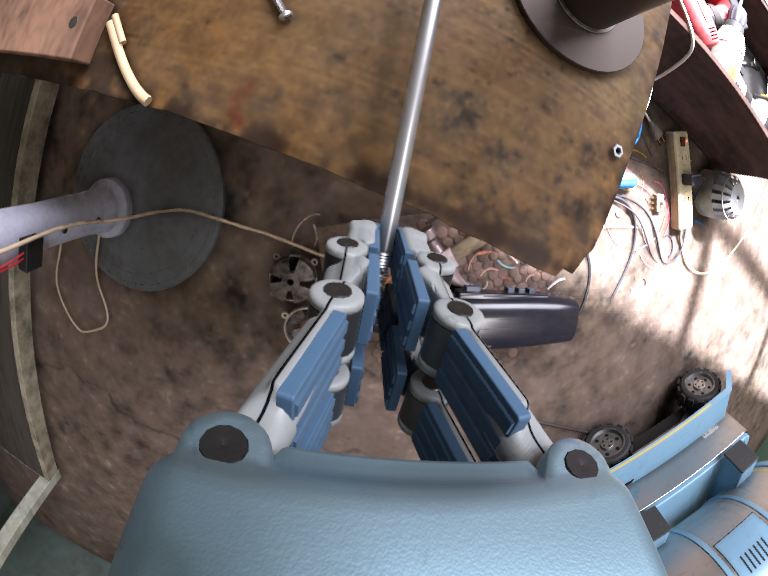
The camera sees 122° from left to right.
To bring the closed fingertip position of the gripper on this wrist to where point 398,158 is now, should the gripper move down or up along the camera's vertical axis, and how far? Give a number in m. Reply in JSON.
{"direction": "up", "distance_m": 0.055}

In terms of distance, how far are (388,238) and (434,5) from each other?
106 mm

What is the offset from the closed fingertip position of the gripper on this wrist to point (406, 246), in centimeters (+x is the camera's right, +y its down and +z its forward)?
(1.0, -1.8, -1.4)

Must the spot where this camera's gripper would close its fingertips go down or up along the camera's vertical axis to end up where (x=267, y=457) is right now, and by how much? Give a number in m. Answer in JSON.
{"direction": "down", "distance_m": 0.023}

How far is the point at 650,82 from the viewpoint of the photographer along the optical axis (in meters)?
0.16

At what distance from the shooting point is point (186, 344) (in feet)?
1.81

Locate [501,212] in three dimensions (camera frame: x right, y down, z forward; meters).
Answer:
(0.064, -0.041, 0.185)

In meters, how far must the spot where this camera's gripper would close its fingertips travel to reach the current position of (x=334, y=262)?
0.03

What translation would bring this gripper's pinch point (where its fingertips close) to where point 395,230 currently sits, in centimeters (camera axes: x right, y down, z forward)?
(0.7, -2.7, 0.5)

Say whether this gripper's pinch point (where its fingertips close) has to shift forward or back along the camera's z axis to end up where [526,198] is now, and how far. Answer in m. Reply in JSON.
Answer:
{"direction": "forward", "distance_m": 0.035}

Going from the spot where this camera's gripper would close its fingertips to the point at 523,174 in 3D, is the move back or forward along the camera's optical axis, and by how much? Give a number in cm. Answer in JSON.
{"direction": "forward", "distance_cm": 3.0}

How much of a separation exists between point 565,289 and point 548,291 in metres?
0.04

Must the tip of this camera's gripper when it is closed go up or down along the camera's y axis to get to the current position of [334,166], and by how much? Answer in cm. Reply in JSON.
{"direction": "up", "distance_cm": 6.2}

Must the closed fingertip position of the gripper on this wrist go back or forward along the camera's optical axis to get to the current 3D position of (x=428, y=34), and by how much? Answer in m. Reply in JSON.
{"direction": "back", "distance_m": 0.024}

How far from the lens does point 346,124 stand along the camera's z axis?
0.17 meters

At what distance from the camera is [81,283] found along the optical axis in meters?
0.50

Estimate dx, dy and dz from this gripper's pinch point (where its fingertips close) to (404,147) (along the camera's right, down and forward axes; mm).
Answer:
(10, -60, -8)

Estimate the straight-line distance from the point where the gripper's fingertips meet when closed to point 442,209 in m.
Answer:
0.06

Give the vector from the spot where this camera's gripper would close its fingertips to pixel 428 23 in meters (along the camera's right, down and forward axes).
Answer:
(0.021, -0.113, -0.026)
